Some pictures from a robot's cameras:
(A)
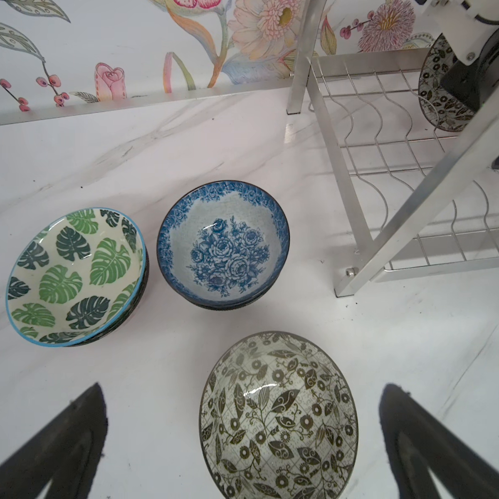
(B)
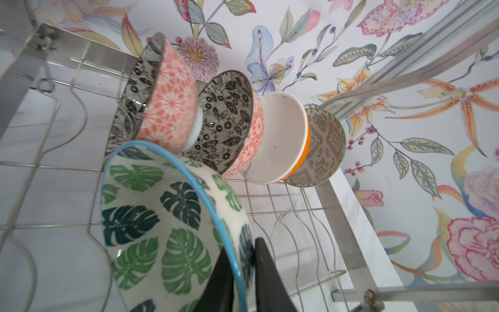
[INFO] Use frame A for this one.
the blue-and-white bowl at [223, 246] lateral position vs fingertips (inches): 0.9 to the left
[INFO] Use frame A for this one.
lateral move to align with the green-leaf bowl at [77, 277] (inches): 6.6 to the left
